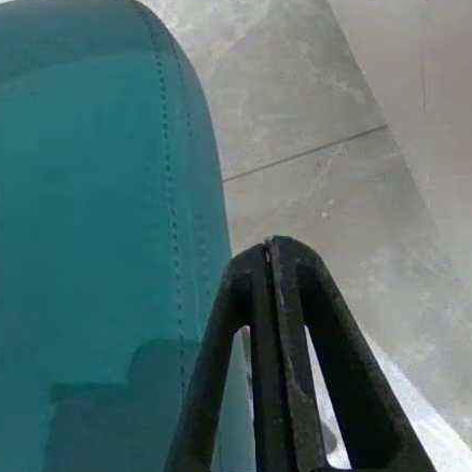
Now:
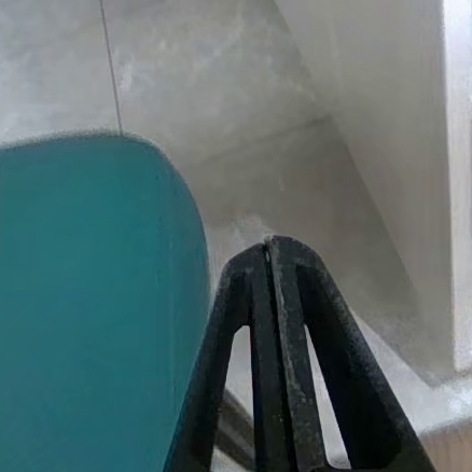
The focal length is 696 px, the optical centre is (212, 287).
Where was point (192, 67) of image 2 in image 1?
[210, 50]
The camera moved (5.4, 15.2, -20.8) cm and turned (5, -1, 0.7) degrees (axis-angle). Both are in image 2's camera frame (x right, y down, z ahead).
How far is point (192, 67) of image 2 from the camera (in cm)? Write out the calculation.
In image 1: (210, 50)
Lens distortion: small
Corrected for the turn = (210, 50) rotated by (-5, 1, -0.7) degrees = (220, 116)
Disparity in y = 116 - 67 = 49 px
Pixels from centre = 116 - 287 = -171 px
Depth = (focal length · move down - pixels from centre · move ahead) / disparity = (696 · 15.2 - (-171) · (-20.8)) / 49 = (10579.2 - 3556.8) / 49 = 7022.4 / 49 = 143.3 cm
